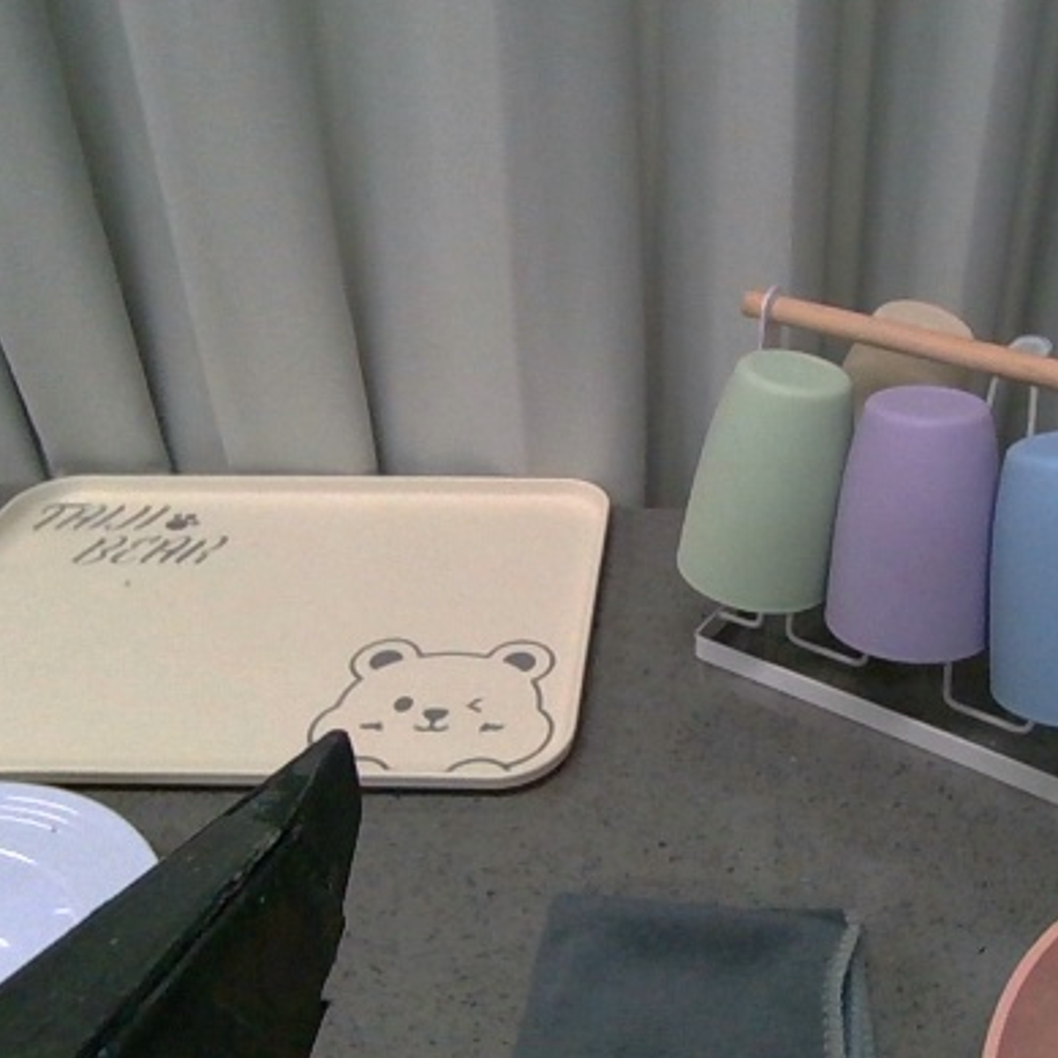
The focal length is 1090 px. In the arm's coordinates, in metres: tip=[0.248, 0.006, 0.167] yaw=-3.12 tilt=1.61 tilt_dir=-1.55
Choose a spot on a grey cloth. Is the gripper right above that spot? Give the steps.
Grey cloth: pixel (684, 1024)
Going straight down, the gripper lands: below the image
Error right in the image ≈ -0.016 m
Error up in the image ≈ 0.171 m
Image right, in the arm's axes = (cos(yaw), sin(yaw)) = (cos(-3.12), sin(-3.12)) = (-1.000, -0.022)
Image up, in the arm's axes = (-sin(yaw), cos(yaw)) = (0.022, -1.000)
Move = error right * image right + error up * image up = -0.016 * (-1.000, -0.022) + 0.171 * (0.022, -1.000) = (0.020, -0.171) m
Target = tip + move = (0.248, 0.006) + (0.020, -0.171) = (0.268, -0.165) m
Distance to move = sqrt(0.020^2 + (-0.171)^2) = 0.172 m
Lined up (within 0.02 m)? 0.172 >= 0.02, so no
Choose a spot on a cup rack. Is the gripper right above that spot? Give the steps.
Cup rack: pixel (936, 735)
Going straight down, the gripper lands: below the image
Error right in the image ≈ 0.099 m
Error up in the image ≈ 0.318 m
Image right, in the arm's axes = (cos(yaw), sin(yaw)) = (cos(-3.12), sin(-3.12)) = (-1.000, -0.022)
Image up, in the arm's axes = (-sin(yaw), cos(yaw)) = (0.022, -1.000)
Move = error right * image right + error up * image up = 0.099 * (-1.000, -0.022) + 0.318 * (0.022, -1.000) = (-0.092, -0.320) m
Target = tip + move = (0.248, 0.006) + (-0.092, -0.320) = (0.156, -0.314) m
Distance to move = sqrt((-0.092)^2 + (-0.320)^2) = 0.333 m
Lined up (within 0.02 m)? 0.333 >= 0.02, so no
